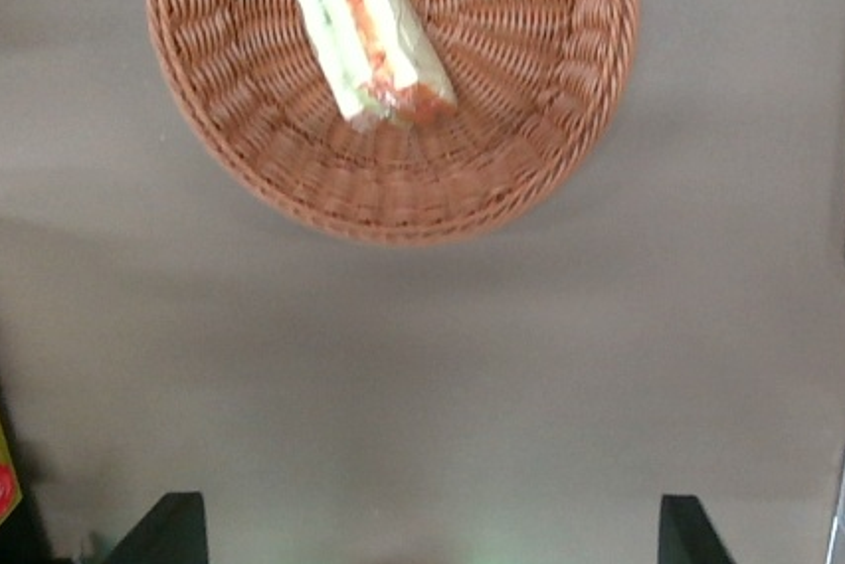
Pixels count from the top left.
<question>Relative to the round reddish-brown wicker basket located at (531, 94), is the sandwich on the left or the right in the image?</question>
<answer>left</answer>
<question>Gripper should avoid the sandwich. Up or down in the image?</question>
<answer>down</answer>
